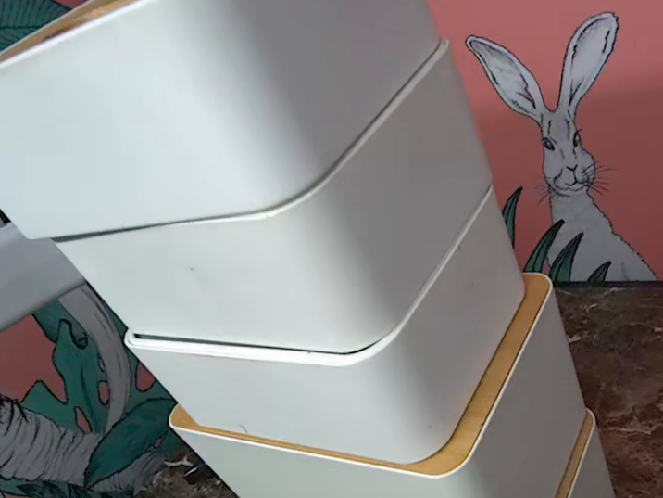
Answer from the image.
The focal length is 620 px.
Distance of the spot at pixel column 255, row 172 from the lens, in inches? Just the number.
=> 8.1
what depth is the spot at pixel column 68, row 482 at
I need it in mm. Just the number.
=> 846
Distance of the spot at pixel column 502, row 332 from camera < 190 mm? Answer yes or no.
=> no
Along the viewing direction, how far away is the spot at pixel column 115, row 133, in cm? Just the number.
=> 22.4
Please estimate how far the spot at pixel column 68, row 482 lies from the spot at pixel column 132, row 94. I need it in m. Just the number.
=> 0.766
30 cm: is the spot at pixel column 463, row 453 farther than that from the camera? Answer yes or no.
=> no
